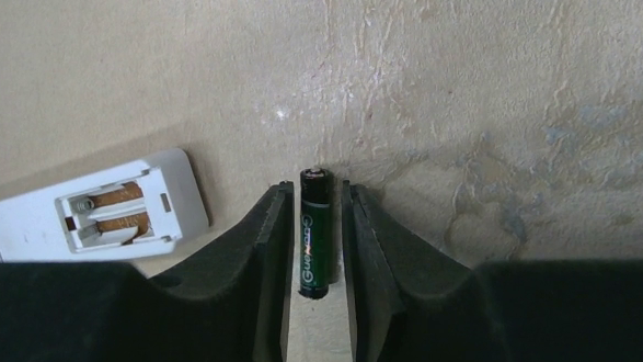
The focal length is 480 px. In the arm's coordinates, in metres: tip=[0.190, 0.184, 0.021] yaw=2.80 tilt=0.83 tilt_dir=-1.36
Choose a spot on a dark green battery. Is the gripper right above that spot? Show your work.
Dark green battery: at (314, 177)
Where the gripper would land: (323, 193)
Error right in the picture ≈ -0.004 m
Error up in the picture ≈ 0.004 m
Picture right, in the arm's axes = (cos(yaw), sin(yaw)) = (cos(2.80), sin(2.80)) = (-0.942, 0.335)
Picture up, in the arm's axes = (-sin(yaw), cos(yaw)) = (-0.335, -0.942)
Move = error right * picture right + error up * picture up = -0.004 * (-0.942, 0.335) + 0.004 * (-0.335, -0.942) = (0.002, -0.005) m
Goal = tip + move = (0.190, 0.184) + (0.002, -0.005) = (0.192, 0.179) m
Length of the move = sqrt(0.002^2 + (-0.005)^2) = 0.005 m
Lined up (within 0.02 m)? 0.005 < 0.02, so yes
